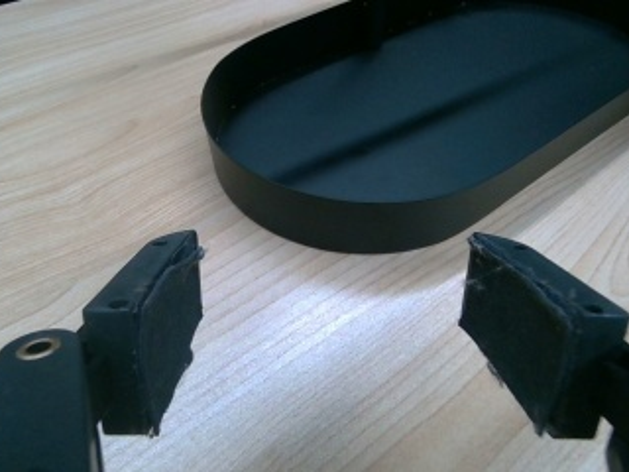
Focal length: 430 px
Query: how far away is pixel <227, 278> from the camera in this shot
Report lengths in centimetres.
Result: 16.9 cm
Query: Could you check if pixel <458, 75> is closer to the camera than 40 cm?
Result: yes
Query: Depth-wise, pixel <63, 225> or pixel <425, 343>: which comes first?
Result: pixel <425, 343>
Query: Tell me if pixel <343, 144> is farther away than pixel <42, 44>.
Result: no
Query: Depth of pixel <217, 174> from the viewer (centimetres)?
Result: 19.7 cm
